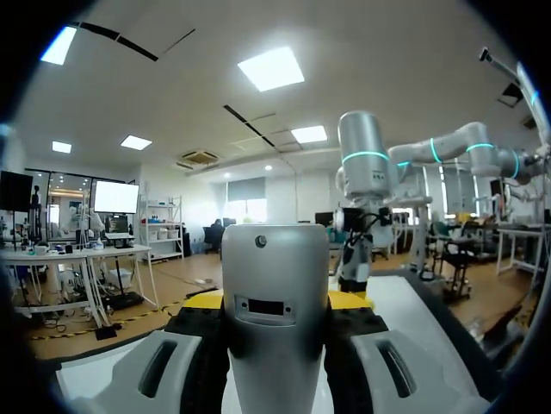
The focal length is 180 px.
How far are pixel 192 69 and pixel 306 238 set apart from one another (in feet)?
7.388

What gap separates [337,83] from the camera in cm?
176.6

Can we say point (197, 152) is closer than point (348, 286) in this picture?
No

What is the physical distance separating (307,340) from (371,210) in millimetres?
268

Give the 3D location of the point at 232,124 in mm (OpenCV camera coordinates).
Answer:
(-805, -1498, 2747)

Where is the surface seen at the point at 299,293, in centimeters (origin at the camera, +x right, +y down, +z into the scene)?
(0.8, 3.5, 7.3)

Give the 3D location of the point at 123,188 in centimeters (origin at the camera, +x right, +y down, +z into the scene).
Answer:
(-184.9, -29.6, 155.4)

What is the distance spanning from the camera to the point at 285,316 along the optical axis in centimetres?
7.2

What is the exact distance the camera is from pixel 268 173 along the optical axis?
17.410ft

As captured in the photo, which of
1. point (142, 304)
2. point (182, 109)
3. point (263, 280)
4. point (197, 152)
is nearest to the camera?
point (263, 280)

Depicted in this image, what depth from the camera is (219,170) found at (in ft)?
15.932

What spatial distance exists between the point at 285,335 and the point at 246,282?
31 millimetres

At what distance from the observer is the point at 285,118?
2.698 meters

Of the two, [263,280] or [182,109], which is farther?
[182,109]

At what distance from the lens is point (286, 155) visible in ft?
13.687

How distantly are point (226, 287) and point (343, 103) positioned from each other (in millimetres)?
2845

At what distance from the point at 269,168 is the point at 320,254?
16.729 feet

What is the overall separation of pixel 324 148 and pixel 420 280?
3776mm

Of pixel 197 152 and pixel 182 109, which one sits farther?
pixel 197 152

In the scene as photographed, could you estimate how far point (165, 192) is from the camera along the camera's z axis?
4.389m

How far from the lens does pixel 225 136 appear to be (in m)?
3.177

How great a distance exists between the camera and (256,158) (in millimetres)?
4333

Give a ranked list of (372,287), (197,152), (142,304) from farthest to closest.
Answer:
(197,152) > (142,304) > (372,287)
